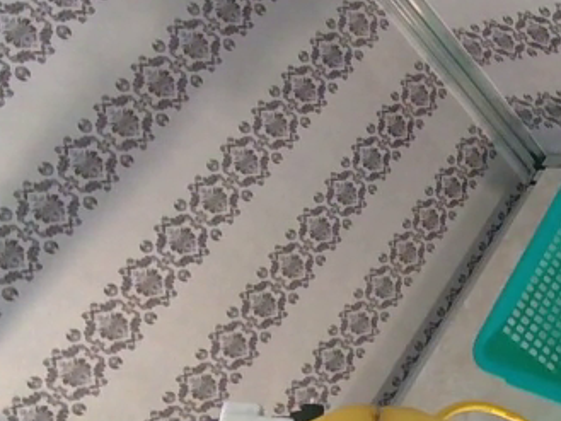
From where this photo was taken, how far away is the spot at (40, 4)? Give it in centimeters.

70.9cm

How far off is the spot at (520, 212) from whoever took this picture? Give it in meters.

0.916m

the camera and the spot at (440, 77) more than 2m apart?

nope

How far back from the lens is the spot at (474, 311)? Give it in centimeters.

86.2cm

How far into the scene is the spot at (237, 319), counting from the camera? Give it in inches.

32.9in

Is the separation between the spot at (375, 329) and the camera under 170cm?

yep

